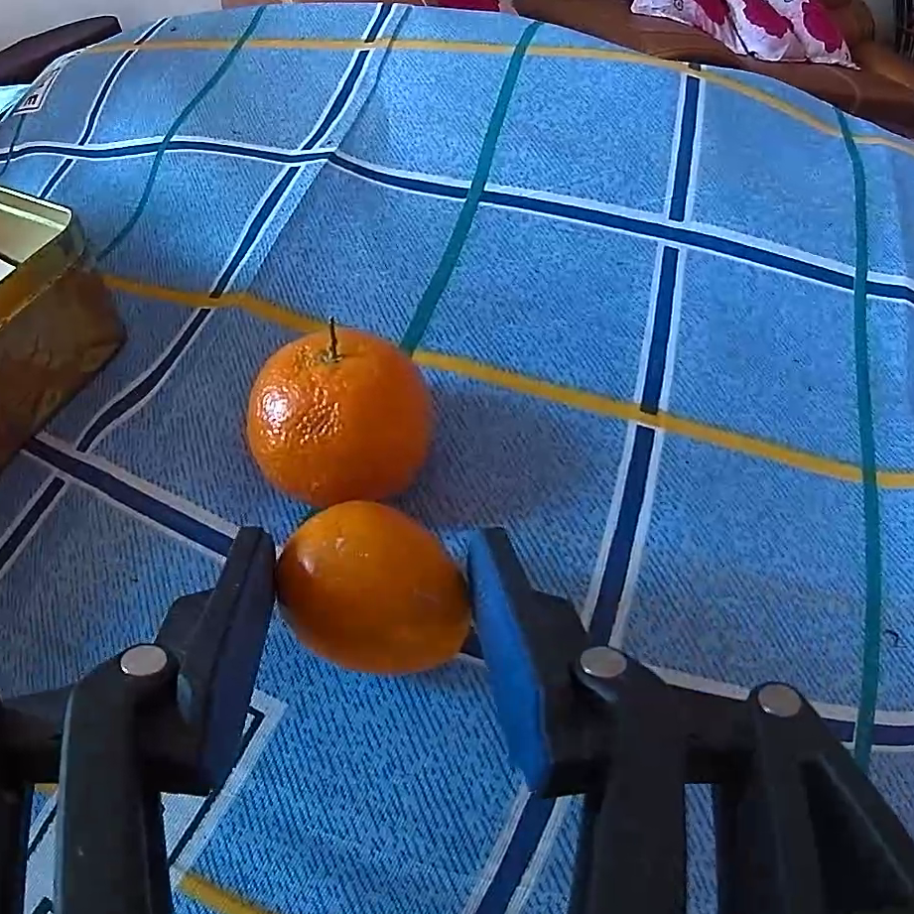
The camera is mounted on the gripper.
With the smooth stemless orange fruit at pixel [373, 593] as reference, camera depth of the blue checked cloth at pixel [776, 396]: farther.
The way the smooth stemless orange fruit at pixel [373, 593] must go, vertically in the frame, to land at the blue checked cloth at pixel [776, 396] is up.
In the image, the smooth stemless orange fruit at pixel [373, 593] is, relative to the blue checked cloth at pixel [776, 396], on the left.
